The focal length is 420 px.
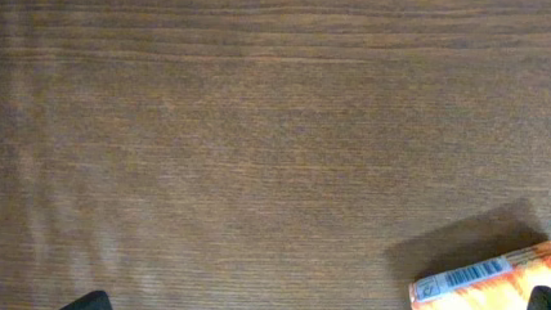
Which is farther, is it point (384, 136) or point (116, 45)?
point (116, 45)

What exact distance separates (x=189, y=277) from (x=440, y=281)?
134 millimetres

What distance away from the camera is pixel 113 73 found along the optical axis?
23.5 cm

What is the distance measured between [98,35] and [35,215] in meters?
0.110

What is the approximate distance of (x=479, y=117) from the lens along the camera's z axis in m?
0.193

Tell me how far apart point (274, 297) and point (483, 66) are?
160 mm

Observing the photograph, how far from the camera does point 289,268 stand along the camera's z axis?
0.223m

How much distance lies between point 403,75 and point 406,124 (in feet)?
0.079

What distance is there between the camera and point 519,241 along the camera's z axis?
0.194m

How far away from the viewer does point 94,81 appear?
238mm

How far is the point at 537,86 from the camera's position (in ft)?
0.609

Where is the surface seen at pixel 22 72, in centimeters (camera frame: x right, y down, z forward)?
(-13.9, -4.5, 24.8)

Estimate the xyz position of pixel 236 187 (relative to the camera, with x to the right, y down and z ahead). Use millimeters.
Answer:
(-20, 17, 225)

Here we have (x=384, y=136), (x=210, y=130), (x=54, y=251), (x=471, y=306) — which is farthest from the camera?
(x=54, y=251)

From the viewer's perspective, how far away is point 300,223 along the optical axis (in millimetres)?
219

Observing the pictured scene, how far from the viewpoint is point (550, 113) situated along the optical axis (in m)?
0.185

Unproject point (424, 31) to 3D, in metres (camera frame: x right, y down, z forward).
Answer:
(0.072, -0.060, 0.196)

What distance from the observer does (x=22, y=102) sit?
0.250 meters

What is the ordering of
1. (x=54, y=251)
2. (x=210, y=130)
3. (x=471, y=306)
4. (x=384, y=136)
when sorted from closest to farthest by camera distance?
(x=471, y=306), (x=384, y=136), (x=210, y=130), (x=54, y=251)

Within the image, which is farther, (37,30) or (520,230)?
(37,30)

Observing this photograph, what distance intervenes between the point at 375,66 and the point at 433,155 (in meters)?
0.052

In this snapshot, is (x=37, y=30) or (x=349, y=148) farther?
(x=37, y=30)

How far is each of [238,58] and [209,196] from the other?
0.244 ft
